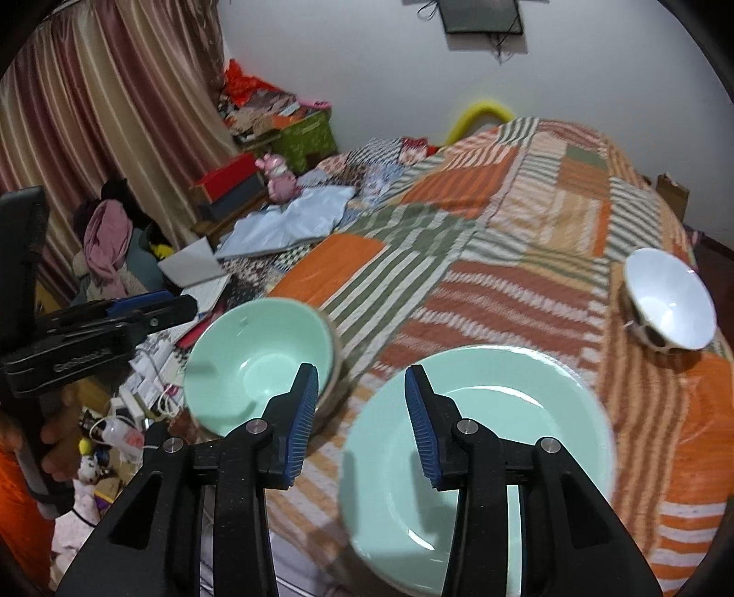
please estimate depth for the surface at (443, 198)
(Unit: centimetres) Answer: 44.7 cm
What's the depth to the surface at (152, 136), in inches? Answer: 42.3 in
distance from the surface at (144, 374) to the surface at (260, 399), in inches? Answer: 25.2 in
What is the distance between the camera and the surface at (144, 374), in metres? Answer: 0.621 m
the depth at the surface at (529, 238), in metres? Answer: 0.355 m
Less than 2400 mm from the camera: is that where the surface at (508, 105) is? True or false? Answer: True
